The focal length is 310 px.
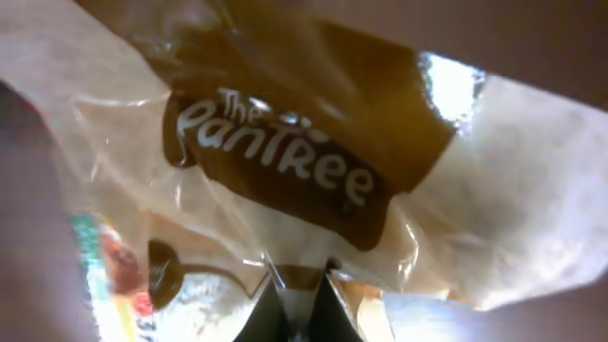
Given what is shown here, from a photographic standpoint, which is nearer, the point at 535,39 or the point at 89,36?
the point at 535,39

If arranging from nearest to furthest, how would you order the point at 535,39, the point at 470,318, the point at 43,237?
1. the point at 535,39
2. the point at 470,318
3. the point at 43,237

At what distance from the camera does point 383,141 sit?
0.778ft

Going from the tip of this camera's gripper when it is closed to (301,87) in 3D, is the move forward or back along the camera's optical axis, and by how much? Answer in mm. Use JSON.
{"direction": "forward", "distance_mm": 140}

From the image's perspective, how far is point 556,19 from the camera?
0.714 ft

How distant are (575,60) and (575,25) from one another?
0.024 metres

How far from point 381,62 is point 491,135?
3.91 inches

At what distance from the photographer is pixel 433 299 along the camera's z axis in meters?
0.242

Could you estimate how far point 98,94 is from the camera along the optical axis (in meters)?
0.262

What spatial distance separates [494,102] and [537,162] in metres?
0.054

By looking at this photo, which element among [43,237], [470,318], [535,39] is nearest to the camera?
[535,39]

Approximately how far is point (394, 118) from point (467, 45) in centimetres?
7.4

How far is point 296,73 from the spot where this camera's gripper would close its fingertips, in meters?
0.178

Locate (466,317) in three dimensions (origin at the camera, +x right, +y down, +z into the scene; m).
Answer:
(0.131, 0.116, 0.241)

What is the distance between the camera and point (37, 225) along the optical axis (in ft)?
0.880

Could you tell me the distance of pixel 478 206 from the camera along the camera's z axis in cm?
23.2

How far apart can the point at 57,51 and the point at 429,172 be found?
0.323m

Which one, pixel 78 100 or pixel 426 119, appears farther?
pixel 78 100

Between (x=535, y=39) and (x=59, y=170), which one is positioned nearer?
(x=535, y=39)

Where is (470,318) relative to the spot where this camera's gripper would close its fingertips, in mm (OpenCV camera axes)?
(134, 82, 146)

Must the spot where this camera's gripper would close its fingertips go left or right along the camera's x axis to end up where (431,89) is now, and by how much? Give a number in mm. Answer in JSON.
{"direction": "right", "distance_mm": 99}

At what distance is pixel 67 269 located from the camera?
0.269 meters

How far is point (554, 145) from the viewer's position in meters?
0.225

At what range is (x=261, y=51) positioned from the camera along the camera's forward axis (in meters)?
0.240

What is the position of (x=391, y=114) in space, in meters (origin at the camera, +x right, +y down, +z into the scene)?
(0.069, -0.043, 0.235)

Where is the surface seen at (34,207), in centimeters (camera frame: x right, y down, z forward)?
(-23.3, 3.2, 26.7)

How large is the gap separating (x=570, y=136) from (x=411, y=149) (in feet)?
0.371
